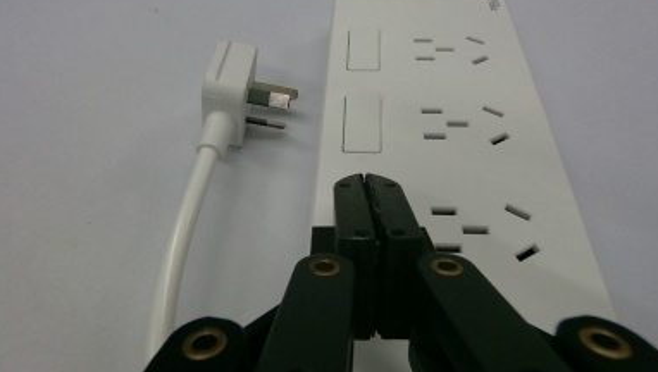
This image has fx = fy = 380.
**Where in the image can you see a white power strip? Return JSON.**
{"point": [448, 123]}

**What is the true 3D distance from point (69, 31) to point (639, 109)? Use centimeters. Return JSON.**
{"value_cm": 31.2}

